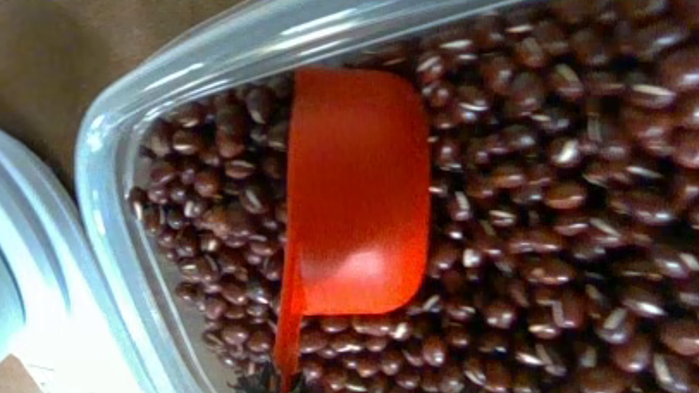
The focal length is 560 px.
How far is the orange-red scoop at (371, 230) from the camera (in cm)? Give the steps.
Actual span ≈ 2.6 cm
Endpoints: (288, 225), (426, 234)
Span in the image = √((426 − 288)² + (234 − 225)²) = 138 px
Distance = focal length × actual span ÷ span in the image = 560 × 2.6 ÷ 138 = 10.6 cm
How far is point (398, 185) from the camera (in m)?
0.10
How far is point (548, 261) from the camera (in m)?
0.10
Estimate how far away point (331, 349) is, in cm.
14.2
